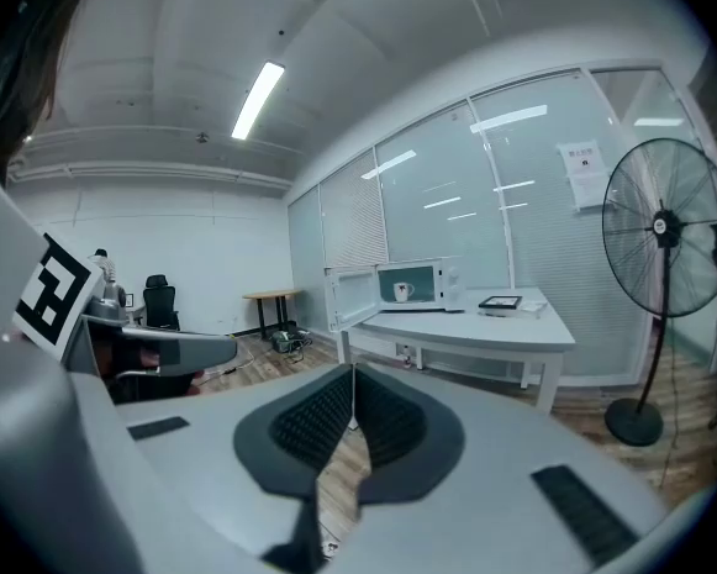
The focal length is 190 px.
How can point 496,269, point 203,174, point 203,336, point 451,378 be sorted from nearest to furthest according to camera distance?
1. point 203,336
2. point 496,269
3. point 451,378
4. point 203,174

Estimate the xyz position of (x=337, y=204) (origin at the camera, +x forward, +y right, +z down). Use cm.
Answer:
(231.3, -27.6, -109.4)

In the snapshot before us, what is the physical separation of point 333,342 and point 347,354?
65.42 inches

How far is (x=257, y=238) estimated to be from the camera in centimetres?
303.8

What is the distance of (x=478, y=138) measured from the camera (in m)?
1.076

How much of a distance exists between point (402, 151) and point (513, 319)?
1.762 m

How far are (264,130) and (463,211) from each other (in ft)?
10.992

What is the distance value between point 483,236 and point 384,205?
1.005 meters

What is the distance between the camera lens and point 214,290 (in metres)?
2.580

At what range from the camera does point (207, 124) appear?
5.604 ft

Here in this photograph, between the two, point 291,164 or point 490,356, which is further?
point 291,164

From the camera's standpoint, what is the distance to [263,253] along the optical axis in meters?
3.109

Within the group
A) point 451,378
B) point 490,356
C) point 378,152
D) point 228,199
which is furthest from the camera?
point 228,199

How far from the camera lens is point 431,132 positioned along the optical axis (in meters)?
1.318

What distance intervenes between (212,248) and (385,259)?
2793 millimetres

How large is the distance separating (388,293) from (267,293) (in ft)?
8.370

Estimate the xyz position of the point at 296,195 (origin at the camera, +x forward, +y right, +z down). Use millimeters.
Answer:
(2984, -1097, -1617)

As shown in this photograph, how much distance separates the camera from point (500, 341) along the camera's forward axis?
452mm

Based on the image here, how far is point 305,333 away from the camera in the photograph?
2849 millimetres

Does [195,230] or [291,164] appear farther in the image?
[291,164]

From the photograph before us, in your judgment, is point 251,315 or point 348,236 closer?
point 348,236

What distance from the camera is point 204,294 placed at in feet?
8.134

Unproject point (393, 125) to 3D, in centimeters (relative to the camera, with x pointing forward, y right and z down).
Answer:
(154.7, 37.8, -169.2)
